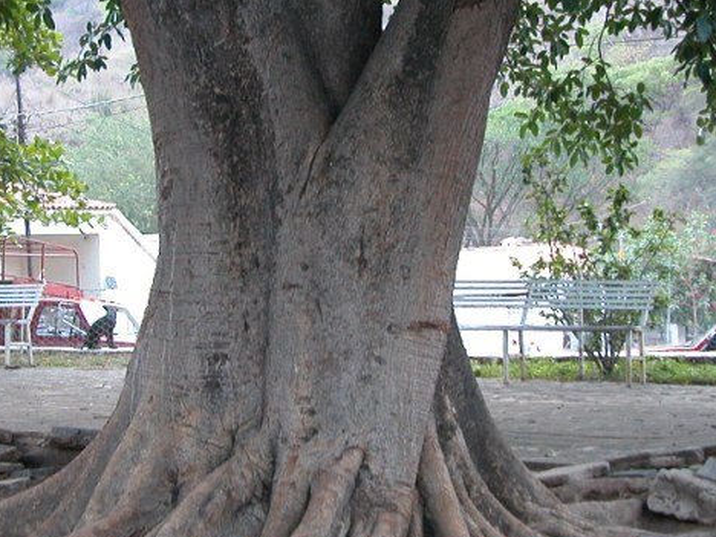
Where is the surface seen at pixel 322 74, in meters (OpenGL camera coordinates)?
(-0.16, 0.88, -5.93)

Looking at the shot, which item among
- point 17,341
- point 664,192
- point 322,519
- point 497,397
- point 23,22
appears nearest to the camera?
point 322,519

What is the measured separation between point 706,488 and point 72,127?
5020cm

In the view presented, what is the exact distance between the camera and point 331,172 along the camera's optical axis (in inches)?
216

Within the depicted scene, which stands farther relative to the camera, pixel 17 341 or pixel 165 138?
pixel 17 341

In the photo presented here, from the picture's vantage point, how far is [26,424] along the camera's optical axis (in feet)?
31.3

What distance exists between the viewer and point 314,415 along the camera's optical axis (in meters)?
5.39

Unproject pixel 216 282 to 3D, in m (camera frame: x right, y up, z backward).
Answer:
(-0.62, -0.06, -5.70)

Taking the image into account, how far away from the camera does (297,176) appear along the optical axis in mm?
5627

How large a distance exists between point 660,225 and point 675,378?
8.28 ft

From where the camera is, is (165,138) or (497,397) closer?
(165,138)

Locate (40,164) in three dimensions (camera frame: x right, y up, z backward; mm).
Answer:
(-4325, 1413, -17619)

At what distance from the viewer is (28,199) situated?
1780cm

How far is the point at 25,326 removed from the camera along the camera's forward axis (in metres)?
15.5

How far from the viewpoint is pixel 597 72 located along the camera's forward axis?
34.3 ft

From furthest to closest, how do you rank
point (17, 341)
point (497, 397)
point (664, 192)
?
point (664, 192)
point (17, 341)
point (497, 397)

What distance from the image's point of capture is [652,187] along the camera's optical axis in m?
39.5

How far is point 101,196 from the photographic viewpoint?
4901cm

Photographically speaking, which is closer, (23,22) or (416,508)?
(416,508)

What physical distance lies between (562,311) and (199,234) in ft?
29.3

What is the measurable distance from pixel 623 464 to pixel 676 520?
0.97 meters

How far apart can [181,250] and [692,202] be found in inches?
1364

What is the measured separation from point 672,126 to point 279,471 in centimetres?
4178
